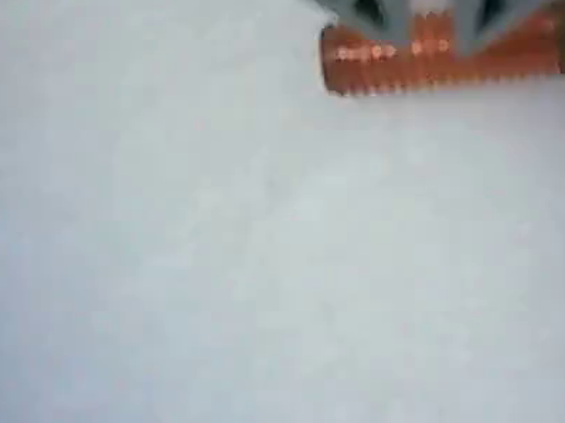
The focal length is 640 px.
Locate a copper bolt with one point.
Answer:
(439,64)

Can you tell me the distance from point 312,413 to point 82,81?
12.6 centimetres

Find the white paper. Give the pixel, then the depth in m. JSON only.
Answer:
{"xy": [136, 289], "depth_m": 0.186}

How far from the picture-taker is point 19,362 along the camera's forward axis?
178 millimetres

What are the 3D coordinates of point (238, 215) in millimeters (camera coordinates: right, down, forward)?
(-13, 1, 193)

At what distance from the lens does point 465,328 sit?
0.18 metres

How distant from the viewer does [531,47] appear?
0.625 ft

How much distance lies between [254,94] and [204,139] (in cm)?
2.2

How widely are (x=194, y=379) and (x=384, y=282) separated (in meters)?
0.06

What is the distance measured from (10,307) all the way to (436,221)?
5.03 inches

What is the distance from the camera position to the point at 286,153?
20.0cm

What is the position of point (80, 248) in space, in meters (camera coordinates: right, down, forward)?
(-0.061, 0.011, 0.189)

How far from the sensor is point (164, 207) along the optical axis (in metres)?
0.19

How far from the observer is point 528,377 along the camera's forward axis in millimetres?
181

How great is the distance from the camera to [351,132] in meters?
0.20

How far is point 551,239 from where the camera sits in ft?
0.64
